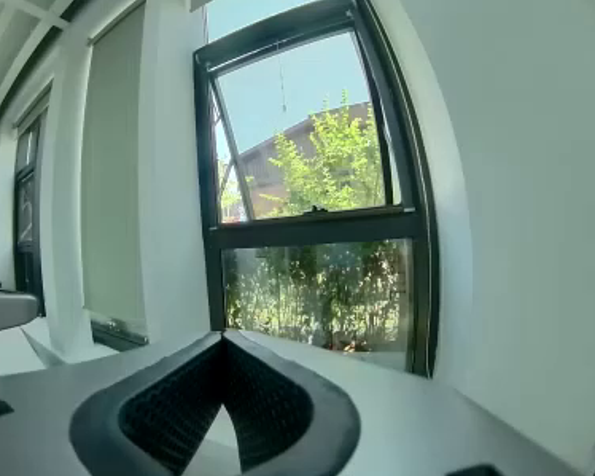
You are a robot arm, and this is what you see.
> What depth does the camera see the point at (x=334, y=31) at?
About 32.3 inches
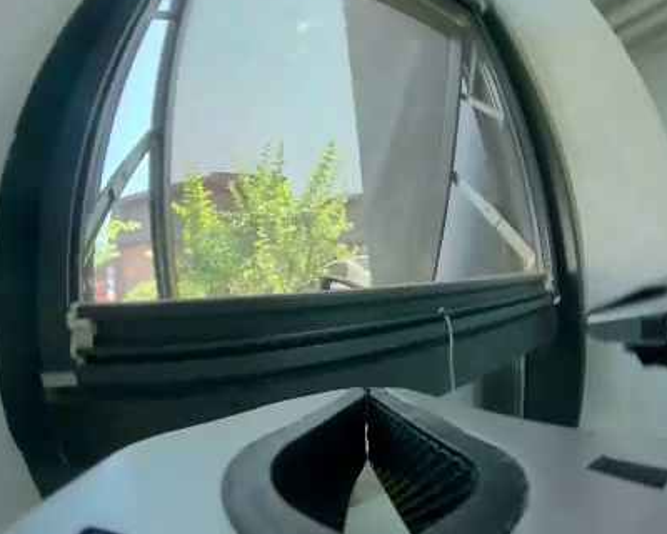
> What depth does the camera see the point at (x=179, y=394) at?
About 6.5 inches
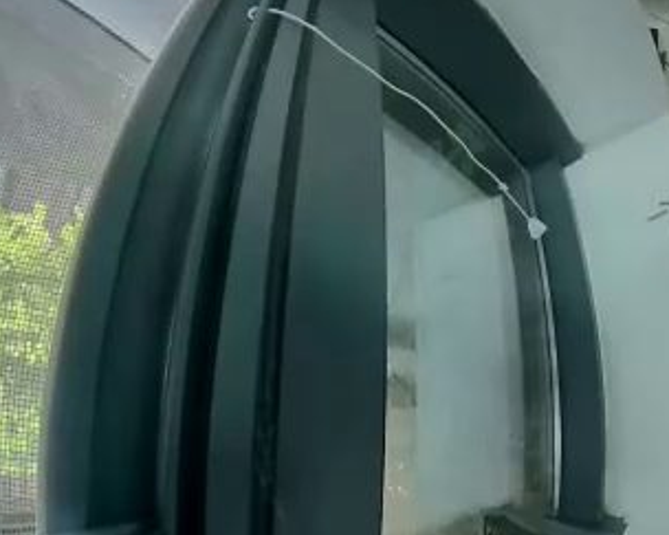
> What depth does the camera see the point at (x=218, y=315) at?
About 4.2 inches
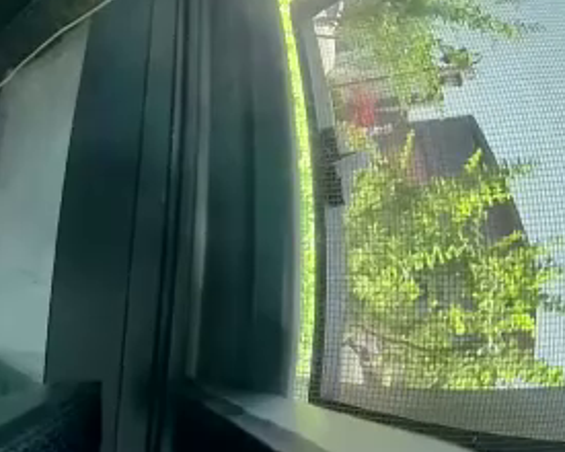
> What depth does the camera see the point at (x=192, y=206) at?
About 4.6 inches
